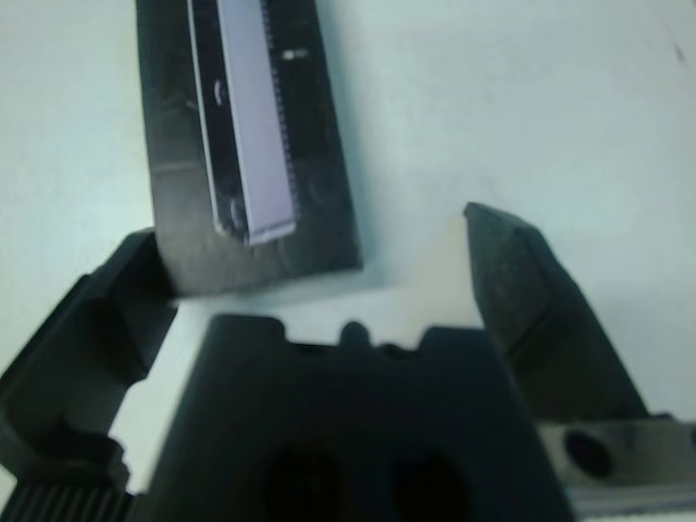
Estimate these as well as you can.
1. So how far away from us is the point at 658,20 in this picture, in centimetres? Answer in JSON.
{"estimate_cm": 11.7}
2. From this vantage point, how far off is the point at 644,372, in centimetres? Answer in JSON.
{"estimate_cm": 11.1}
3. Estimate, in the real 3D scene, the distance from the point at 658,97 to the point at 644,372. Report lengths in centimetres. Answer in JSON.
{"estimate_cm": 10.2}
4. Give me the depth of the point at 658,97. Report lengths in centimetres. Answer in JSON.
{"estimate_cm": 11.5}
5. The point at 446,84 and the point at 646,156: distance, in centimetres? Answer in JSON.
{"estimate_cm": 7.8}
